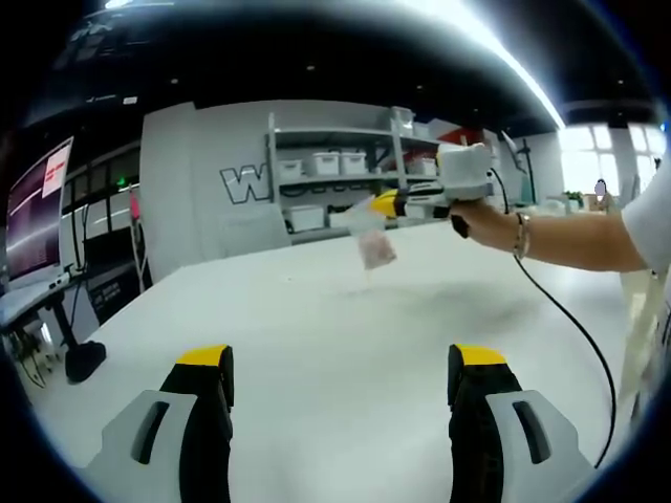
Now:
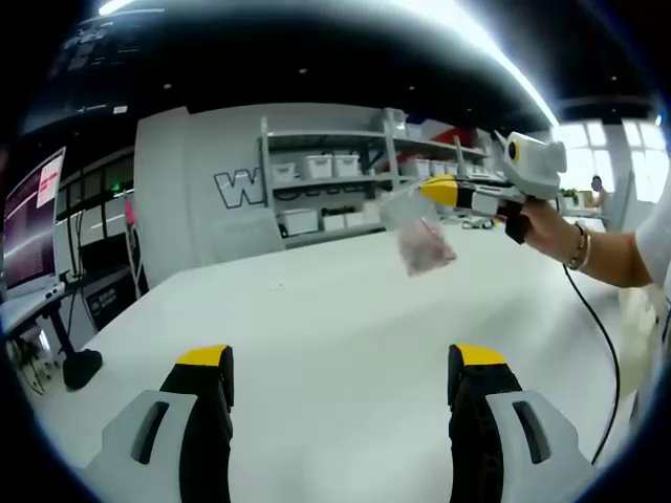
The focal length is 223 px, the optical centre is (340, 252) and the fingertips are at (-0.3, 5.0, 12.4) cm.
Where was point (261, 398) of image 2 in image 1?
[264, 391]
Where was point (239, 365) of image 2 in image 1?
[240, 361]
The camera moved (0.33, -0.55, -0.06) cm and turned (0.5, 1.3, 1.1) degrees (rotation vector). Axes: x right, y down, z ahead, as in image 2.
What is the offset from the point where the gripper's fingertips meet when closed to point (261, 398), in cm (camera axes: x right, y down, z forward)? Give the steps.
In image 1: (264, 391)
Lens distortion: too large to triangulate
Depth by eye ≈ 16.9 cm
Right of the camera ≈ -7.5 cm
Down from the camera ≈ 13.9 cm
From the fingertips = (right, down, depth) − fingertips = (-7.5, 13.9, 16.9) − (-0.3, 5.0, 12.4) = (-7.2, 8.9, 4.5) cm
If I closed now, would that point be between the fingertips? no
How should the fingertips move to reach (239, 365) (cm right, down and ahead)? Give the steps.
In image 1: (240, 361)
Lens distortion: too large to triangulate
Depth by eye ≈ 22.2 cm
Right of the camera ≈ -12.1 cm
Down from the camera ≈ 13.5 cm
From the fingertips = (right, down, depth) − fingertips = (-12.1, 13.5, 22.2) − (-0.3, 5.0, 12.4) = (-11.8, 8.5, 9.8) cm
If I closed now, would that point be between the fingertips? no
